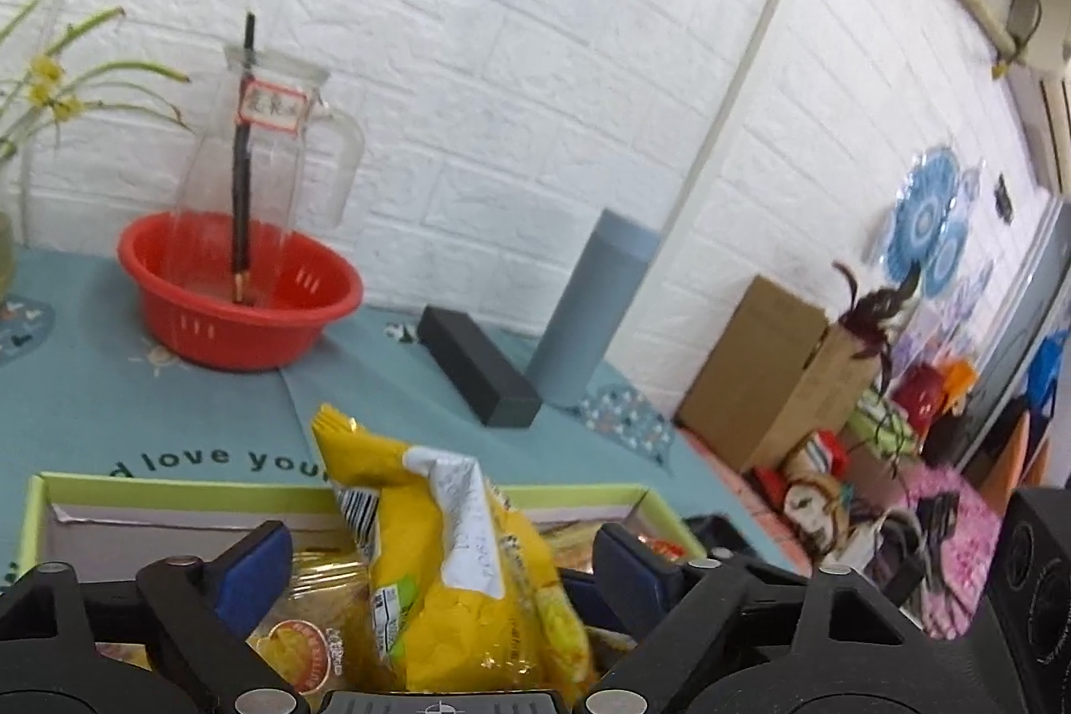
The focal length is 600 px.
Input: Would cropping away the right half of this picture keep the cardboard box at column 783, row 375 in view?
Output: no
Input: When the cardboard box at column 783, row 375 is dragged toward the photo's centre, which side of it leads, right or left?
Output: left
